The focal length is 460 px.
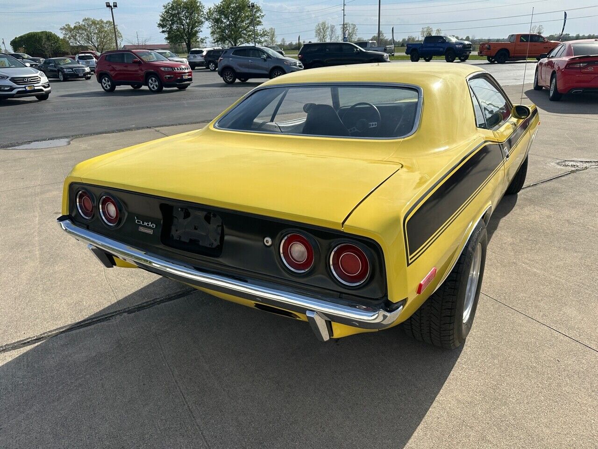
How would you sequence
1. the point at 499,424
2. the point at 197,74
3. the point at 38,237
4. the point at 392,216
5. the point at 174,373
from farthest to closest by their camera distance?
the point at 197,74
the point at 38,237
the point at 174,373
the point at 499,424
the point at 392,216

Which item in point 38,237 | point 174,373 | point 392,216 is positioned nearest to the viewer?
point 392,216

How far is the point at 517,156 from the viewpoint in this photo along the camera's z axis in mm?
3713

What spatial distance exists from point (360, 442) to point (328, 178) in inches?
45.6

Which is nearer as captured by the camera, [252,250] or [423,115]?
[252,250]

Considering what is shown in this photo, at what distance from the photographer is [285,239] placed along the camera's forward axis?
74.7 inches

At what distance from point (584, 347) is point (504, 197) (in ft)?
8.53

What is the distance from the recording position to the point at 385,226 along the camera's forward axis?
5.54 ft

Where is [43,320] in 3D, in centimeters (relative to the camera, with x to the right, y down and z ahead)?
(-161, 60, 288)

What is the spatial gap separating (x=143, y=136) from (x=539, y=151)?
6927 millimetres

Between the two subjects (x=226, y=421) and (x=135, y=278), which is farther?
(x=135, y=278)

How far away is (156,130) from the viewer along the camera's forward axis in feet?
30.9

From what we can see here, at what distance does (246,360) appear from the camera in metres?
2.51

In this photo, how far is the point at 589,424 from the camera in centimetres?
201

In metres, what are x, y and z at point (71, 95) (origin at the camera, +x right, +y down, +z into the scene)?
(-8.70, -4.93, 17.53)

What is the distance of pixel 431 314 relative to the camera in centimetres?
231

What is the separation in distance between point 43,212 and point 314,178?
376 centimetres

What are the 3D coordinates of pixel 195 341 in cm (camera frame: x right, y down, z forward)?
(-61, 69, 268)

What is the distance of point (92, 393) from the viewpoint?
2291mm

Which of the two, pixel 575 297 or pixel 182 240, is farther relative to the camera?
pixel 575 297

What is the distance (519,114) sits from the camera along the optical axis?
369 centimetres

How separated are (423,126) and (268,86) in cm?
136

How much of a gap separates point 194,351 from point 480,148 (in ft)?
6.59
